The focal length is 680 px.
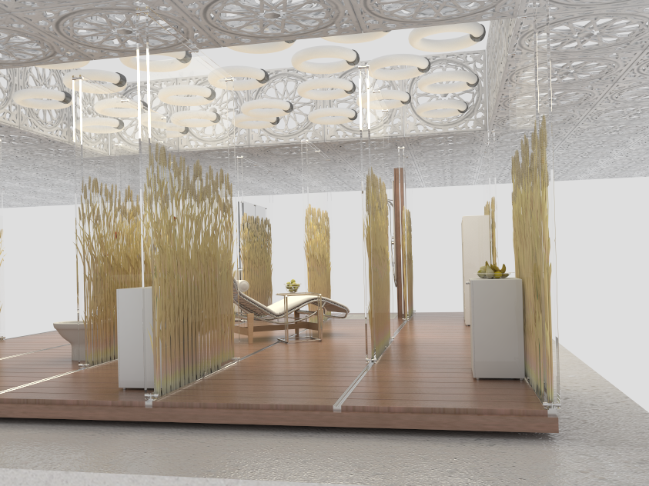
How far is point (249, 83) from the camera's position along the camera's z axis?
321 inches

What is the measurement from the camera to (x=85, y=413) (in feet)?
14.5

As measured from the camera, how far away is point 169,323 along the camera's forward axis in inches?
184

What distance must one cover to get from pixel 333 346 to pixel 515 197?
2.70 m

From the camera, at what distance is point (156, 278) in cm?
449

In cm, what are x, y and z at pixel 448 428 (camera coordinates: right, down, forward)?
(72, 109, 400)

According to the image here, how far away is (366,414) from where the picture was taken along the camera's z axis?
4092mm

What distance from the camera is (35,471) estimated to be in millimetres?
3477

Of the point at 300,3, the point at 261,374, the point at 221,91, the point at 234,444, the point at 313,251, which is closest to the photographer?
the point at 234,444

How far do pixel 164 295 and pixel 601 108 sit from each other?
21.9 ft

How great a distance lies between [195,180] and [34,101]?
15.2 ft

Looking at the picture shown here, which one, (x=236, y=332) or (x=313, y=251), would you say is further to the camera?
(x=313, y=251)

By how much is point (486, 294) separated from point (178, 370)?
228 cm

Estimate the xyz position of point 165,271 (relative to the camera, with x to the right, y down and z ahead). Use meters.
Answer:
(-1.09, 0.19, 4.64)

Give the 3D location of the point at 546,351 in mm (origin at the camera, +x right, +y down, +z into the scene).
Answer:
(1327, 649, 4131)

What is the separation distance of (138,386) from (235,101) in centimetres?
706

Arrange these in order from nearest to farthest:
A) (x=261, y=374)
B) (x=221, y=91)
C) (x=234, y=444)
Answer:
(x=234, y=444)
(x=261, y=374)
(x=221, y=91)

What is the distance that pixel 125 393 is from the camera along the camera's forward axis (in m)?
4.71

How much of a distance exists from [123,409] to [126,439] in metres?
0.34

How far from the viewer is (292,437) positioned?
4073 mm

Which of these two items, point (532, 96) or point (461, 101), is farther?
point (461, 101)

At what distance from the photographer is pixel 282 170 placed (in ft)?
45.1

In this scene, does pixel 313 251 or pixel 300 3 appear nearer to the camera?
pixel 300 3
